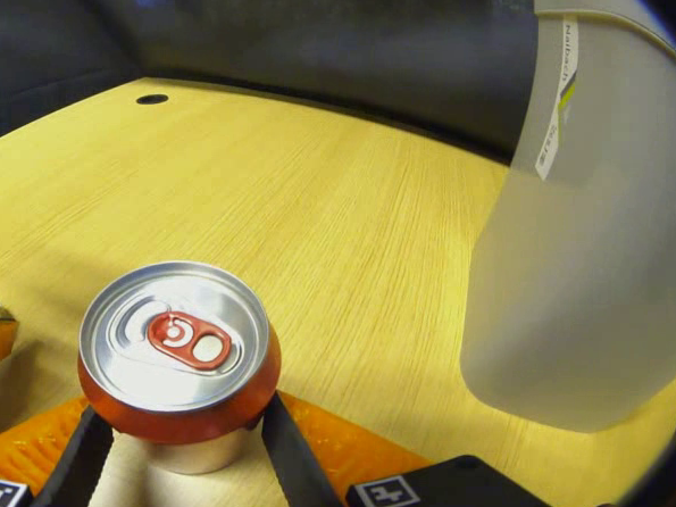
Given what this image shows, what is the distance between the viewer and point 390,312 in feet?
0.829

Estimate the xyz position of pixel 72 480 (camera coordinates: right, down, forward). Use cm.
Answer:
(-6.6, 7.7, 6.3)

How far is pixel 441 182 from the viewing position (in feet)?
1.365

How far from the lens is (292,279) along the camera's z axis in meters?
0.254

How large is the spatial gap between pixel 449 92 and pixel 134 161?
0.438m

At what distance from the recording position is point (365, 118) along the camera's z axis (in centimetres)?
52.7

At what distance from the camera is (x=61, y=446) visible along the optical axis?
7.3cm

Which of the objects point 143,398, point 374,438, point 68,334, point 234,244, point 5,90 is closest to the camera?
point 143,398

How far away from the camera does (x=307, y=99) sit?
1.800ft

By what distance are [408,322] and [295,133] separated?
0.307 m

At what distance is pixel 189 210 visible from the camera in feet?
0.932

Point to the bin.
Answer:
(602, 230)

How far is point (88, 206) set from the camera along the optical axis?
0.878 ft

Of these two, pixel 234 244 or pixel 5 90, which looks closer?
pixel 234 244

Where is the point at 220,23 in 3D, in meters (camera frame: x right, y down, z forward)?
(-0.134, -0.394, 0.427)

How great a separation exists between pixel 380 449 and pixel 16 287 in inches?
10.38

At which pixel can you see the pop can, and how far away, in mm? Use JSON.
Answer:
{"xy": [178, 349], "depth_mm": 87}

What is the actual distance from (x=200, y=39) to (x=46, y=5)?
0.273 metres

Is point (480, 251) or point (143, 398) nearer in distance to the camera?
point (143, 398)
